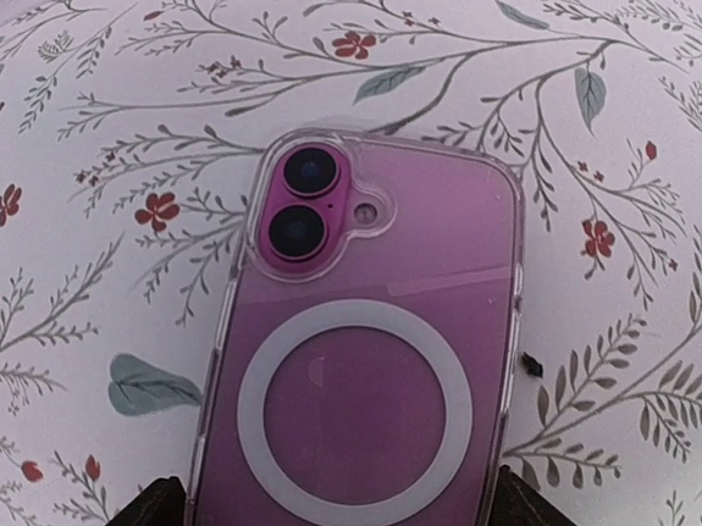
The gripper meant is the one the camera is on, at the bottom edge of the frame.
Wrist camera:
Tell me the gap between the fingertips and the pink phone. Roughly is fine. 3 cm
